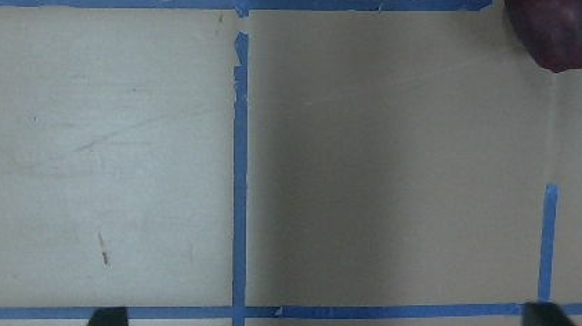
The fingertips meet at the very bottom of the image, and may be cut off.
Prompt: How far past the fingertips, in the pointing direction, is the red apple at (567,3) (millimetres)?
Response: 260 millimetres or so.

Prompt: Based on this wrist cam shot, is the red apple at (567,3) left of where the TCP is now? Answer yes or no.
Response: No

